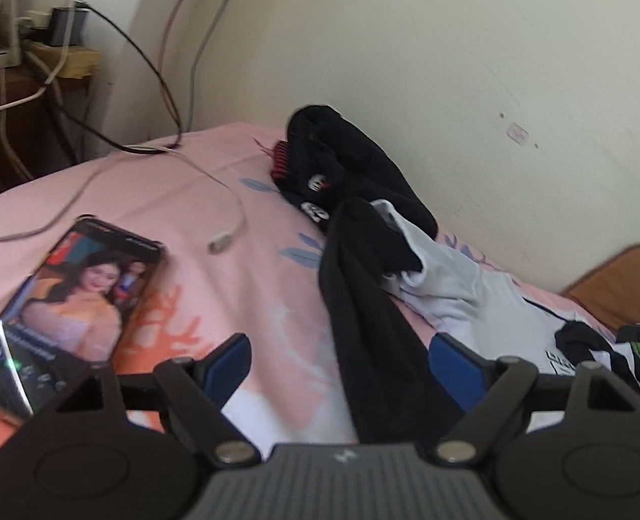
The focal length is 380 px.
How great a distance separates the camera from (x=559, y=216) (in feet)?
1.850

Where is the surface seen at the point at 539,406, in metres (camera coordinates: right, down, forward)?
(0.056, 0.039, 0.080)

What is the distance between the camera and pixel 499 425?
0.214 ft

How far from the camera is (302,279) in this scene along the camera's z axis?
30.9 centimetres

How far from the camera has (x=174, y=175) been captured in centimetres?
35.4

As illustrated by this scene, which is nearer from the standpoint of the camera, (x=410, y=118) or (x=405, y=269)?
(x=405, y=269)

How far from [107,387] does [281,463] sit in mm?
50

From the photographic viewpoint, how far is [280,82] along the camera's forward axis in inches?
22.17

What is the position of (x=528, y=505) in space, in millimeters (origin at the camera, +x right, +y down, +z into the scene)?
(31, 38, 42)

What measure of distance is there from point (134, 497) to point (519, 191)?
65.1cm

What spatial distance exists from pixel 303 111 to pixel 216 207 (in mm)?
201

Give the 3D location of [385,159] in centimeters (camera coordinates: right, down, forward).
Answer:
(8.8, -13.7, 49.4)

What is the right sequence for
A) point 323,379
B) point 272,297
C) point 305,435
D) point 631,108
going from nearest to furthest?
point 305,435 → point 323,379 → point 272,297 → point 631,108

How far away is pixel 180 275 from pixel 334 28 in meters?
0.465

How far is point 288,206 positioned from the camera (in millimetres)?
409

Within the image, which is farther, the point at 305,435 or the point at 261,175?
the point at 261,175

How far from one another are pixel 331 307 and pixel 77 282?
0.172 meters

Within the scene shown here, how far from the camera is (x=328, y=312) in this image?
0.266 m

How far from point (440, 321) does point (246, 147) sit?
340 mm

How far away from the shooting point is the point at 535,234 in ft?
1.932

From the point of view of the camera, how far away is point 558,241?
22.99 inches

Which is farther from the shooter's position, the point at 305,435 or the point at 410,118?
the point at 410,118

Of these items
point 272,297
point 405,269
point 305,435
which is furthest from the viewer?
point 405,269
